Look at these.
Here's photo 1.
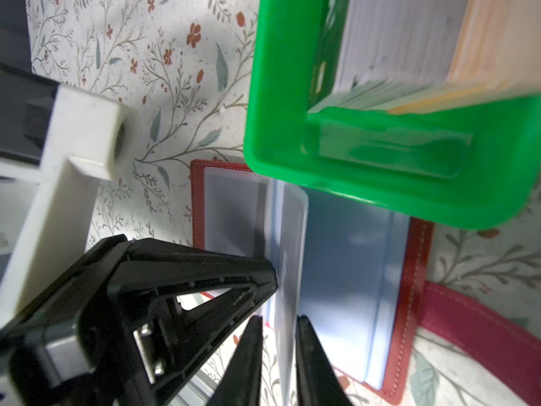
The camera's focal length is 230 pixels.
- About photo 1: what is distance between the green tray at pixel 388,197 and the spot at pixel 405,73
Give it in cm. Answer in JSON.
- {"result_cm": 3.4}
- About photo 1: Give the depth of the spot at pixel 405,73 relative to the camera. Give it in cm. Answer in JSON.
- {"result_cm": 6.2}
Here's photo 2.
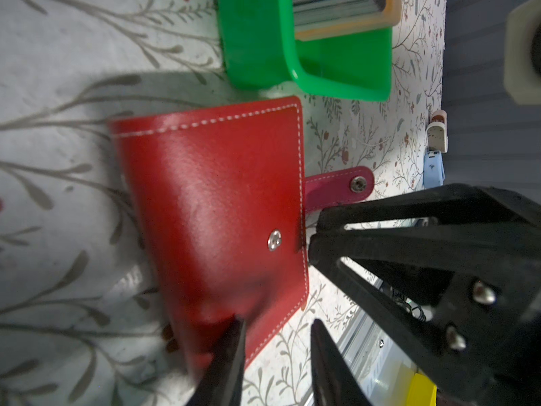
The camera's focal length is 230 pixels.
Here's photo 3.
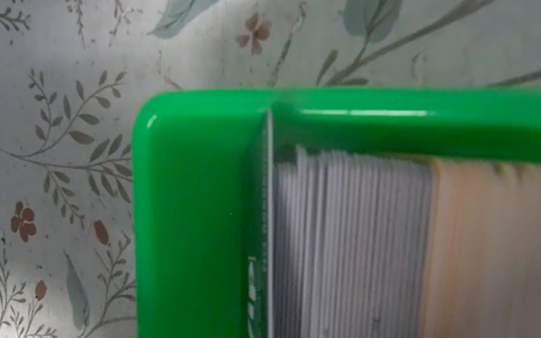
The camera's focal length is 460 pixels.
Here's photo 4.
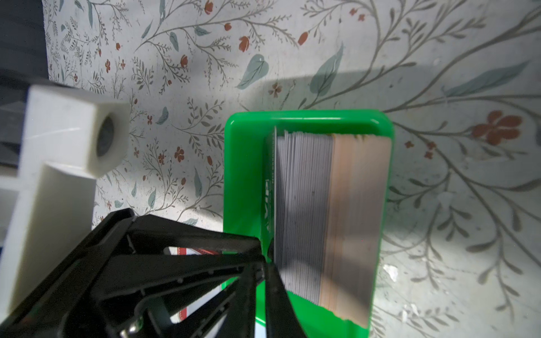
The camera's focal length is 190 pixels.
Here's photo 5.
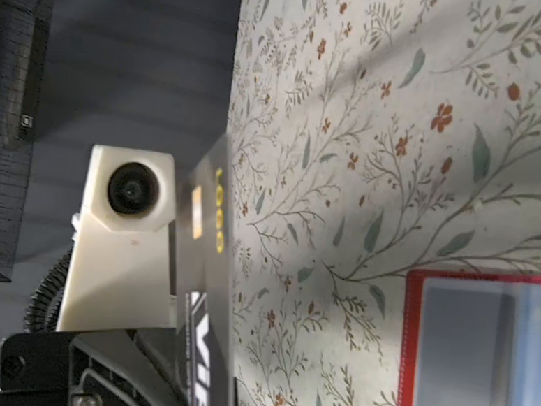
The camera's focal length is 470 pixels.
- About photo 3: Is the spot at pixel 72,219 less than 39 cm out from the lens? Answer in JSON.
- {"result": true}
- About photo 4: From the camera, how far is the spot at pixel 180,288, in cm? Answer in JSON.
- {"result_cm": 9.3}
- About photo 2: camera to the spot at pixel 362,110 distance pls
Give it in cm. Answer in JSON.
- {"result_cm": 19.9}
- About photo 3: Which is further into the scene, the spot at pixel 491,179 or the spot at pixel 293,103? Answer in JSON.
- {"result": "spot at pixel 293,103"}
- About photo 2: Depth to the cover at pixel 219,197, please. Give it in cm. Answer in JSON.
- {"result_cm": 7.7}
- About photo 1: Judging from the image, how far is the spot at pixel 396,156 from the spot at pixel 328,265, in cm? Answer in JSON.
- {"result_cm": 6.2}
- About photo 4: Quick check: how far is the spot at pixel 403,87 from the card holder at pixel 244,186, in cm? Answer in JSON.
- {"result_cm": 11.5}
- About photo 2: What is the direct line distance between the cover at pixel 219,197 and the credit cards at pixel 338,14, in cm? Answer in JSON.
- {"result_cm": 9.0}
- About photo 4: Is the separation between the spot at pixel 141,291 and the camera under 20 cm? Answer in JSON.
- {"result": true}
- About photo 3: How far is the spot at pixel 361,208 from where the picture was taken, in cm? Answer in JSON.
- {"result_cm": 8.3}
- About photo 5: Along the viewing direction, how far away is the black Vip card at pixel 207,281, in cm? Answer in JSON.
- {"result_cm": 9.7}
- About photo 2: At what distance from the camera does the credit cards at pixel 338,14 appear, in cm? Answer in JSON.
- {"result_cm": 9.8}
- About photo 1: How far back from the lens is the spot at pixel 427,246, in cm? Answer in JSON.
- {"result_cm": 9.7}
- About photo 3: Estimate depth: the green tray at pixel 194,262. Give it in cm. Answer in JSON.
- {"result_cm": 12.2}
